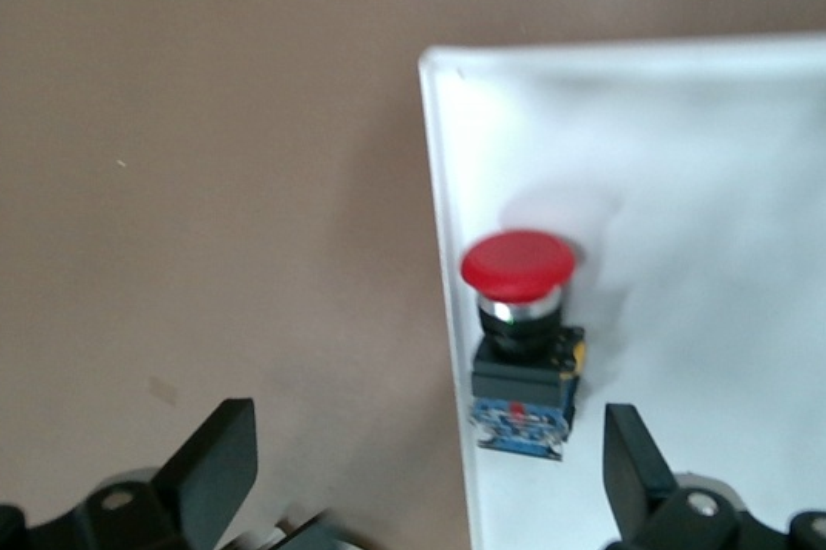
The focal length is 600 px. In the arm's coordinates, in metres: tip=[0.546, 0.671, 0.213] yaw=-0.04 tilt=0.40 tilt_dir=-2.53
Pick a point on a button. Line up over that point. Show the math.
Button: at (521, 339)
Going straight down, the gripper lands at: (485, 327)
Error right in the picture: about 0.012 m
Error up in the picture: about -0.005 m
Picture right, in the arm's axes = (cos(yaw), sin(yaw)) = (cos(-0.04), sin(-0.04)) = (0.999, -0.040)
Picture up, in the arm's axes = (-sin(yaw), cos(yaw)) = (0.040, 0.999)
Move = error right * picture right + error up * picture up = 0.012 * (0.999, -0.040) + (-0.005) * (0.040, 0.999) = (0.012, -0.005) m
New position = tip + move = (0.546, 0.671) + (0.012, -0.005) = (0.558, 0.666) m
Length of the move = sqrt(0.012^2 + (-0.005)^2) = 0.013 m
Lined up before the move (within 0.02 m)? 0.013 < 0.02, so yes
